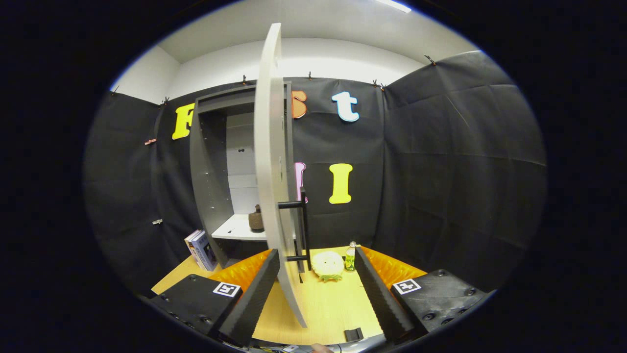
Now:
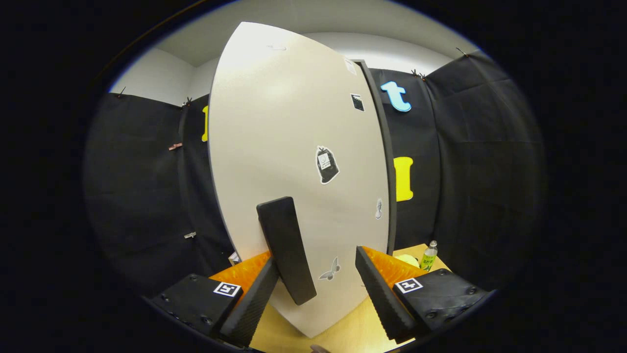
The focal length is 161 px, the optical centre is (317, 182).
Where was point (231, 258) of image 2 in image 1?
[186, 239]
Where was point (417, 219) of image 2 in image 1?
[355, 221]
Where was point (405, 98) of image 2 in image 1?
[355, 109]
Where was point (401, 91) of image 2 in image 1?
[353, 101]
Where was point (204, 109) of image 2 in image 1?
[178, 109]
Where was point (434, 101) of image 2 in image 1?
[387, 112]
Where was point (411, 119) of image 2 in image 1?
[357, 129]
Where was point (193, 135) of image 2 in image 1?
[166, 132]
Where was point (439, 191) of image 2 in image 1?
[380, 197]
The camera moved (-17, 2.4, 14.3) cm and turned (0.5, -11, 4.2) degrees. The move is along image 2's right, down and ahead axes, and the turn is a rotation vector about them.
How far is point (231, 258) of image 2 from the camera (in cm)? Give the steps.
Same point in image 1: (186, 239)
Lens distortion: too large to triangulate
Estimated depth ≈ 55.0 cm
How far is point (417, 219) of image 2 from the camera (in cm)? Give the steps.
Same point in image 1: (355, 221)
Lens distortion: too large to triangulate
Estimated depth ≈ 96.8 cm
